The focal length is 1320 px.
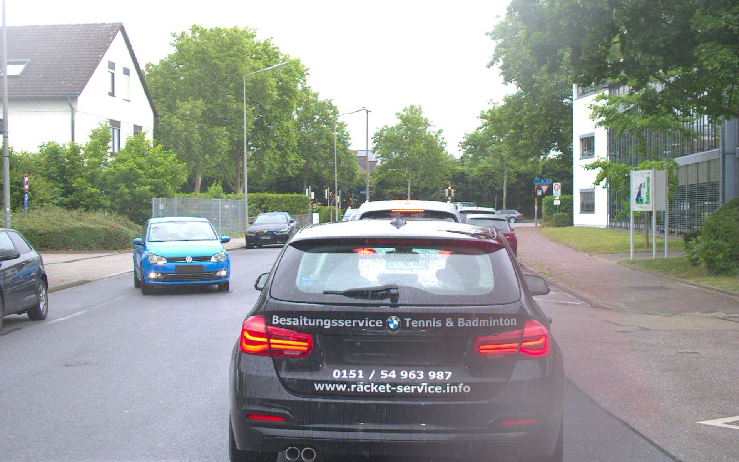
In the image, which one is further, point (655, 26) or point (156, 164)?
point (156, 164)

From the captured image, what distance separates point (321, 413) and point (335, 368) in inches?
8.7

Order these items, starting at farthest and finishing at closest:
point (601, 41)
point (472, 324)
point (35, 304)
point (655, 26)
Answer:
1. point (601, 41)
2. point (655, 26)
3. point (35, 304)
4. point (472, 324)

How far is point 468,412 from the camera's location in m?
6.16

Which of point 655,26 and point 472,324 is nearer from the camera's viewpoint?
point 472,324

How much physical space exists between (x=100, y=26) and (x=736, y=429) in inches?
2217

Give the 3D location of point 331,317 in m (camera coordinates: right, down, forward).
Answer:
(-0.17, 0.43, 6.27)

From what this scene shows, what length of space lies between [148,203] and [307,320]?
50.0 metres

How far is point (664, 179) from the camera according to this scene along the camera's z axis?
34.9m

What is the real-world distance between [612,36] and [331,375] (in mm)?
25233

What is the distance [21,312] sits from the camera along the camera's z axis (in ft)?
58.6

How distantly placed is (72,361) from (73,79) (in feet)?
149

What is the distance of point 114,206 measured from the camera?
2037 inches

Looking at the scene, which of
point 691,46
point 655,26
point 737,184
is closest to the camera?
point 691,46

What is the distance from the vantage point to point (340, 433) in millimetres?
6242

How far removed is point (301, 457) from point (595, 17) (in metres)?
20.6

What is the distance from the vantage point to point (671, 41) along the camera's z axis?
2578cm

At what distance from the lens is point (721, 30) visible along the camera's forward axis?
24.2m

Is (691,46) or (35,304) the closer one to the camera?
(35,304)

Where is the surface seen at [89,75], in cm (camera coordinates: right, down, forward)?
(-1215, -654, 5766)

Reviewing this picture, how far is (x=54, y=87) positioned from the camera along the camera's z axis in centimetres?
5686

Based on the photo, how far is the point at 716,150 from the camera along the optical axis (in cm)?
4576

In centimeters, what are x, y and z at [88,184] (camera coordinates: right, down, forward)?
(-1091, -160, 5160)
